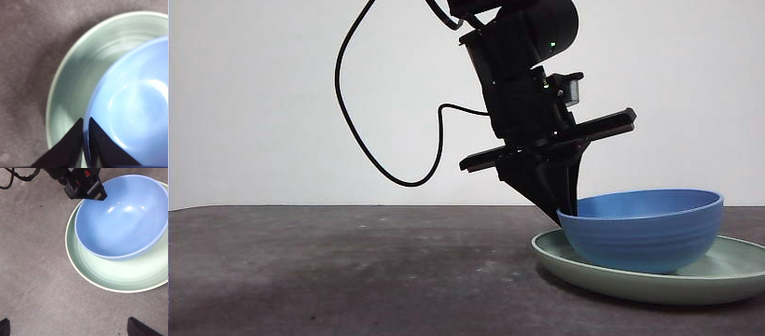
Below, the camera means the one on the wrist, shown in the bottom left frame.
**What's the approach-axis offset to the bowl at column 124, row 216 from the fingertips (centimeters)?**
In the gripper's forward direction, the gap from the tips to the bowl at column 124, row 216 measures 26.5 cm.

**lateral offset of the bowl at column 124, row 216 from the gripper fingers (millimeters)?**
To be in line with the bowl at column 124, row 216, the fingertips should slide 96 mm to the right.

